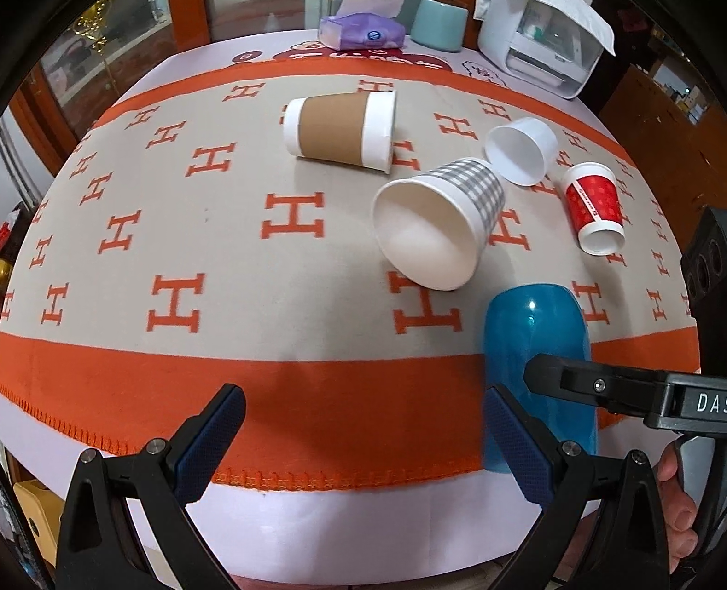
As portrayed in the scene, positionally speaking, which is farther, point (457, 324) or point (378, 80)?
point (378, 80)

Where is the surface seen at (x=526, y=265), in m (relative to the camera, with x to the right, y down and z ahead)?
(0.136, -0.026, 0.208)

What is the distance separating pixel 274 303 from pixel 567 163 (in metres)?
0.412

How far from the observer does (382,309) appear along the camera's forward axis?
18.0 centimetres

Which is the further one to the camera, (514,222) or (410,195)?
(514,222)

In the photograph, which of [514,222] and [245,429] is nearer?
[245,429]

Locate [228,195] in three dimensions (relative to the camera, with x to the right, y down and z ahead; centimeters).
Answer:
(-11.1, -8.3, 20.6)

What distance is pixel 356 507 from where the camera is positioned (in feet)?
0.429

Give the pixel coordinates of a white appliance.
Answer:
(546, 45)

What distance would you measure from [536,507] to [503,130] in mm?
324

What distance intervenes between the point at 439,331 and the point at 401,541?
141mm

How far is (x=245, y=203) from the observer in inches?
8.02

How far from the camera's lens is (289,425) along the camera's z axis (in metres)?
0.147

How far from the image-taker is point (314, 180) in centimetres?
21.8

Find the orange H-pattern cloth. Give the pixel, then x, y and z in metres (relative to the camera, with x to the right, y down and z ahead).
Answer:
(177,215), at (-0.156, -0.069, 0.195)

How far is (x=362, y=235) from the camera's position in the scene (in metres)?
0.201

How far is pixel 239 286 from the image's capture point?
17.7 cm

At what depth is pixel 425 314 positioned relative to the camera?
182 millimetres

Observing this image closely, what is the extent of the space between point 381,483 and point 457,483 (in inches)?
1.94

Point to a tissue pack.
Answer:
(362, 31)
